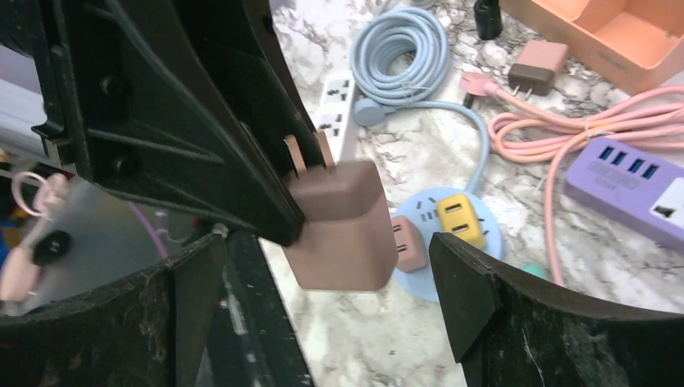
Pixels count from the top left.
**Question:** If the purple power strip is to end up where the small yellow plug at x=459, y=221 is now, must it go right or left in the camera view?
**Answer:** left

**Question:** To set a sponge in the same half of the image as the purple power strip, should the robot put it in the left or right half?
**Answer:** right

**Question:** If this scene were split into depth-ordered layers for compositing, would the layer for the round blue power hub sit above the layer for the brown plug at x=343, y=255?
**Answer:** no

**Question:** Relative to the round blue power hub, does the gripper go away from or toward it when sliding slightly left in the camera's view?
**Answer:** away from

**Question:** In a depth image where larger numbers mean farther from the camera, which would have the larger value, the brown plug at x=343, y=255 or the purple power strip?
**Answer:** the purple power strip

